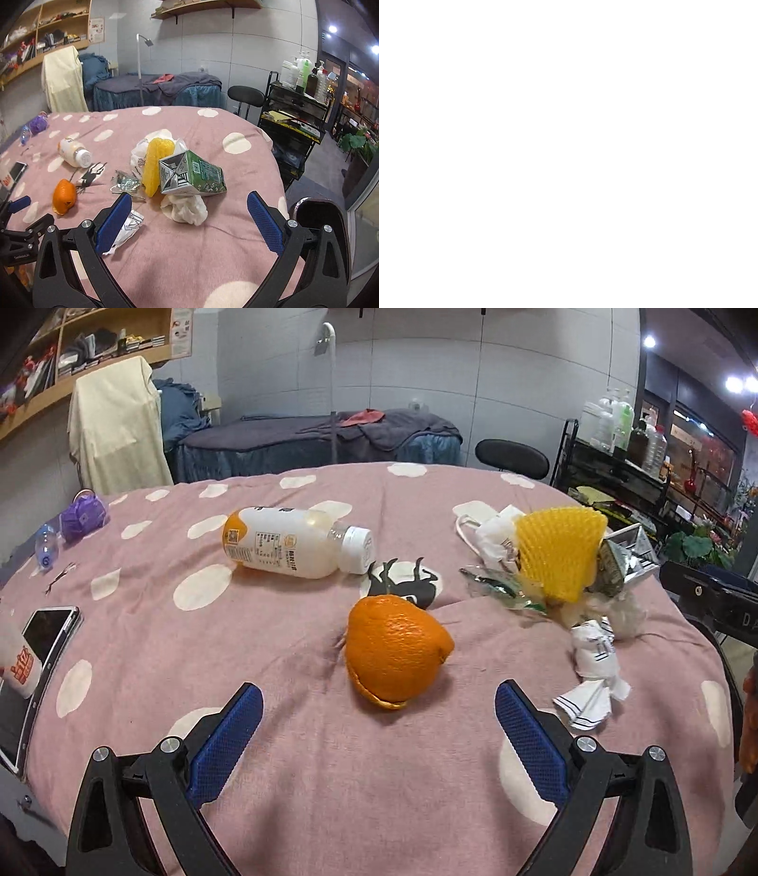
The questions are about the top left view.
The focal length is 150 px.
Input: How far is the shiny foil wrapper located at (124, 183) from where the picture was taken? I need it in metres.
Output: Roughly 0.229 m
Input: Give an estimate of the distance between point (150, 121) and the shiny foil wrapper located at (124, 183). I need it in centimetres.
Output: Roughly 25.6 cm
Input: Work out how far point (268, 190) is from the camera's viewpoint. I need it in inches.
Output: Roughly 8.5 in
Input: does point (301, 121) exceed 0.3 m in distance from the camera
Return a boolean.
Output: True
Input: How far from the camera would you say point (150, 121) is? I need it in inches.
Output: Roughly 17.1 in
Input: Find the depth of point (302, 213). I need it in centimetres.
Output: Roughly 26.9 cm
